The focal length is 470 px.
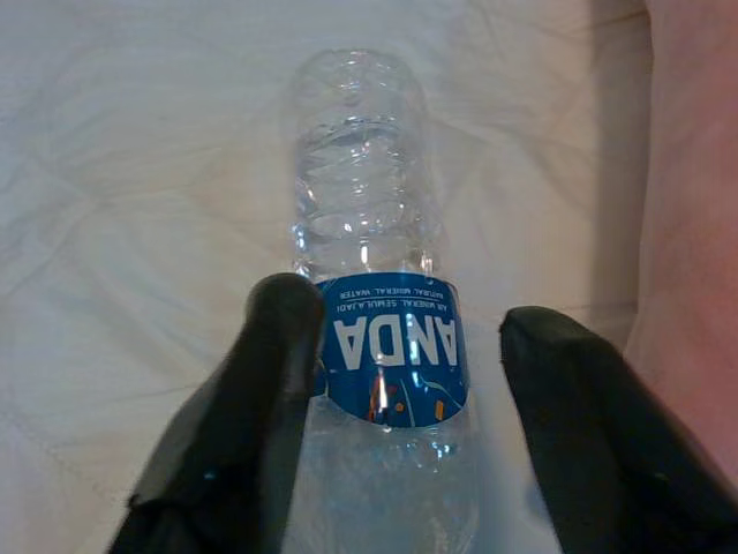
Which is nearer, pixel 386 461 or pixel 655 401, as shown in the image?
pixel 655 401

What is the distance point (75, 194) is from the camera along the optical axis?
0.701 feet

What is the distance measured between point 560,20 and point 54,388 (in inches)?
12.49

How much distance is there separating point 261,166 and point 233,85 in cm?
6.1

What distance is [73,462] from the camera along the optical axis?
15.9cm

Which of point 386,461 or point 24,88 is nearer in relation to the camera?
point 386,461

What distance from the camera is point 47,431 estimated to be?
6.45 inches

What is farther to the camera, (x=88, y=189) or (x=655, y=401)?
(x=88, y=189)

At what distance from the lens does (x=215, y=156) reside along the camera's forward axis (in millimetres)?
223

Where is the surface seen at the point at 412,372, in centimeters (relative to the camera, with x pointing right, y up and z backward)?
(1.0, -2.5, -12.6)

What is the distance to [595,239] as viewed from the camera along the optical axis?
7.92 inches

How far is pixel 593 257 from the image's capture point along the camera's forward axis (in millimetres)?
197

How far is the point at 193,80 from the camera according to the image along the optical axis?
25.0 cm

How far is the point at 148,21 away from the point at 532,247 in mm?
254

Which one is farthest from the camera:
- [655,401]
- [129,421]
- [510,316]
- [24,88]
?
[24,88]

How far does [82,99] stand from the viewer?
0.24 meters

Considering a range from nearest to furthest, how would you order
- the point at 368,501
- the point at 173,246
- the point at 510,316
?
the point at 510,316 → the point at 368,501 → the point at 173,246

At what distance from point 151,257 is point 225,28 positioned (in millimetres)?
155

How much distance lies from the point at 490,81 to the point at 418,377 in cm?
18.9

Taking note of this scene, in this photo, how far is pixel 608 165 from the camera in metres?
0.22

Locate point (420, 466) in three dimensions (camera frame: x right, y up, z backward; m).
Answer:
(0.013, -0.050, -0.125)

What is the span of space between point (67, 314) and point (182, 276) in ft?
0.15

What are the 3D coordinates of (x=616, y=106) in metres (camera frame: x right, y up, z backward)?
(0.125, 0.087, -0.241)
